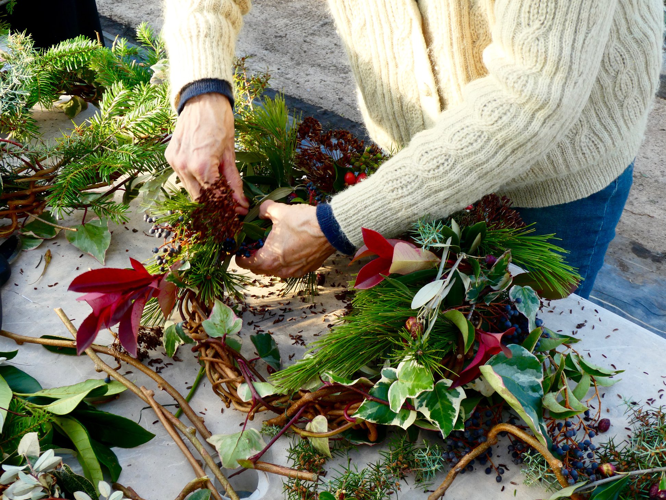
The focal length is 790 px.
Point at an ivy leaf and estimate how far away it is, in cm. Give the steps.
Position in the image: (519, 384)
Edges: (503, 353), (545, 445)
Apparent span = sqrt((545 - 503)^2 + (445 - 353)^2) = 101 px
Actual span ≈ 10.5 cm
Depth = focal length * actual span / apparent span = 790 * 10.5 / 101 = 82.1 cm
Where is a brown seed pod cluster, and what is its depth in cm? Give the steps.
Position in the image: (216, 213)
Edges: (213, 240), (220, 177)
Apparent span = sqrt((220 - 213)^2 + (240 - 177)^2) = 63 px
Actual span ≈ 7.4 cm
Depth = focal length * actual span / apparent span = 790 * 7.4 / 63 = 92.8 cm
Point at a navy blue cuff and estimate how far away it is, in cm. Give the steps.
Position in the image: (204, 90)
Edges: (178, 96), (230, 85)
Apparent span = sqrt((230 - 178)^2 + (96 - 85)^2) = 53 px
Actual span ≈ 7.1 cm
Depth = focal length * actual span / apparent span = 790 * 7.1 / 53 = 105.8 cm
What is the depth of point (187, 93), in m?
1.064
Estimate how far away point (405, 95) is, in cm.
112.2
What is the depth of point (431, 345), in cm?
85.6
